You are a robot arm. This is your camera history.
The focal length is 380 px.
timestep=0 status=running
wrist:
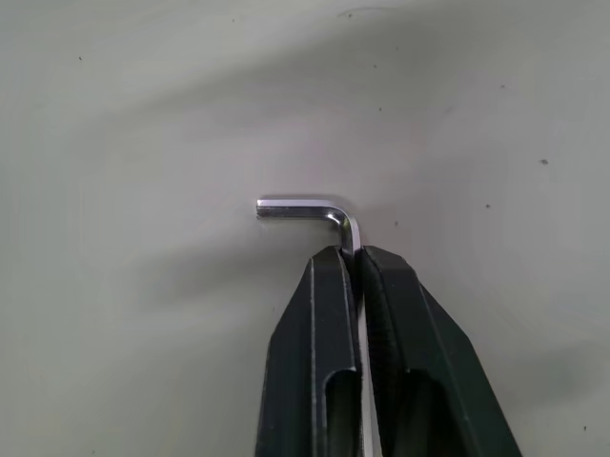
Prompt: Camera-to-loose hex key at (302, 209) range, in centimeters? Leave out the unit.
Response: 10.4

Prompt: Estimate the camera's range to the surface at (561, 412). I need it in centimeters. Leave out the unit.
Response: 9.3

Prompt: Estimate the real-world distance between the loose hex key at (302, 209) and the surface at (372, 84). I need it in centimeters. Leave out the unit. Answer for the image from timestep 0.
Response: 4.1

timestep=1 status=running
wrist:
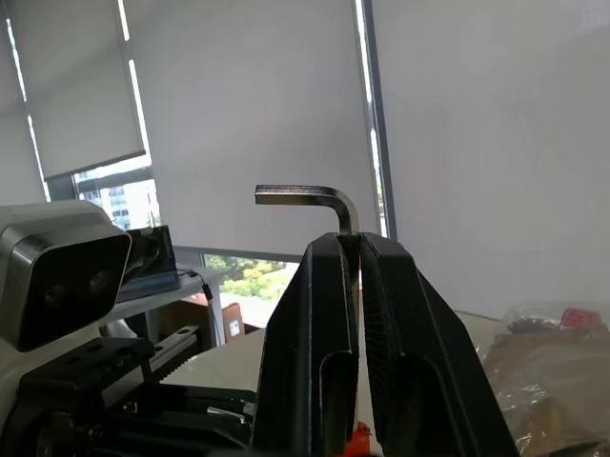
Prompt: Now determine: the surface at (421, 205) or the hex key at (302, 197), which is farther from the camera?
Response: surface at (421, 205)

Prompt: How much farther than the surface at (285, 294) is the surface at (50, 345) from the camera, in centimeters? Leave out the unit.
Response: 5.2

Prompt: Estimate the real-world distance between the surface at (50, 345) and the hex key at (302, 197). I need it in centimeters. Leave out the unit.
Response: 10.1

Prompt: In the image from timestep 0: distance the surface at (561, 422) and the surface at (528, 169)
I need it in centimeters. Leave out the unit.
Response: 6.7

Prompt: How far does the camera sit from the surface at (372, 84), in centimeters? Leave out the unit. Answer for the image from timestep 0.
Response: 10.6

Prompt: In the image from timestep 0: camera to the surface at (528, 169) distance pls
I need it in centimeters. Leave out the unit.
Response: 10.5

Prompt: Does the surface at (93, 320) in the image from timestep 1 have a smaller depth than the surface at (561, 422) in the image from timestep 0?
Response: no

